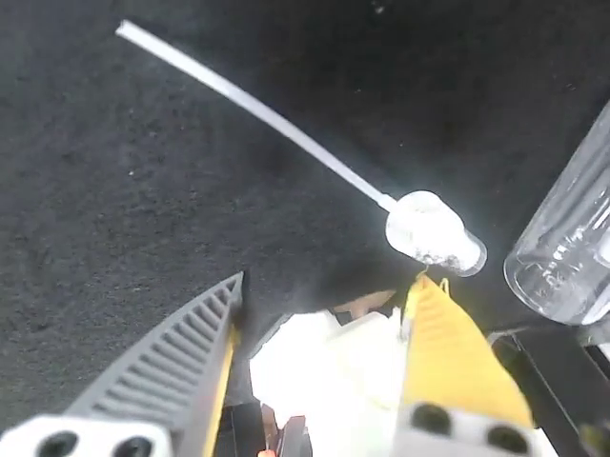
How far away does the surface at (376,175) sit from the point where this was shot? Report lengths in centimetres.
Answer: 15.1 centimetres
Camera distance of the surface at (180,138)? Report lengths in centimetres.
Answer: 12.8 centimetres
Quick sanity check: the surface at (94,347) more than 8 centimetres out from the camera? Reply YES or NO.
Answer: YES
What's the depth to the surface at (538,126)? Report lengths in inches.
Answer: 5.9 inches
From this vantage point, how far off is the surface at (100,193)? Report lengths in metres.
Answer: 0.136 metres
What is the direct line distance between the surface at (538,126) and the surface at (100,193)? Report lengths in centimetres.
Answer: 14.8 centimetres
